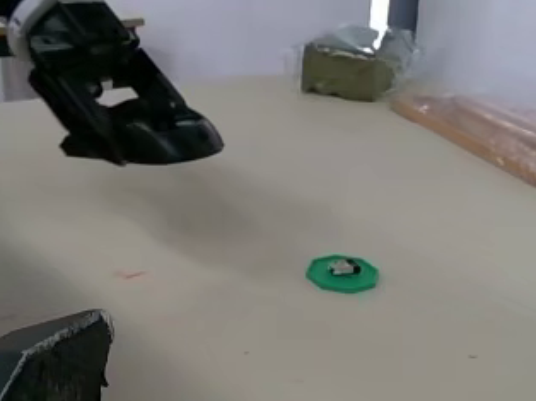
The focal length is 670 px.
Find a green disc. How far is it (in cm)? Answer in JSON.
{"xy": [347, 275], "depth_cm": 43.3}
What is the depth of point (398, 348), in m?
0.363
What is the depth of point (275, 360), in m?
0.348
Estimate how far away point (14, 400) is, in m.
0.069
